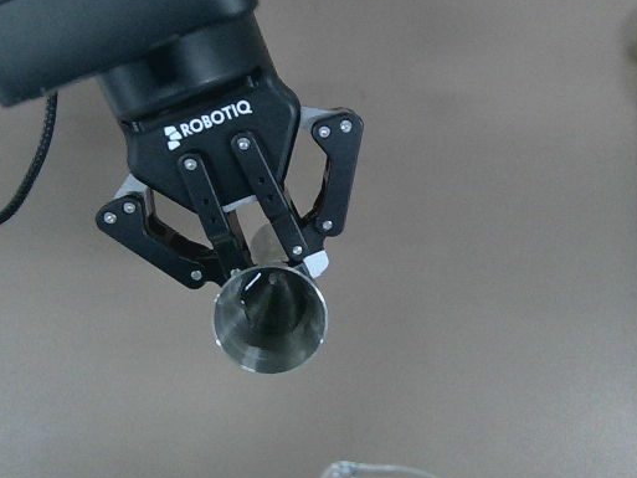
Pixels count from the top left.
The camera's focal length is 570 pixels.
sensor-to-surface at (x=19, y=271) distance - 45.0 cm
the surface at (x=344, y=50) camera depth - 46.5 cm
lens-to-surface at (x=114, y=307) distance - 44.7 cm
the surface at (x=206, y=365) vs the surface at (x=282, y=229) farther - the surface at (x=206, y=365)
the surface at (x=66, y=452) depth estimate - 43.6 cm
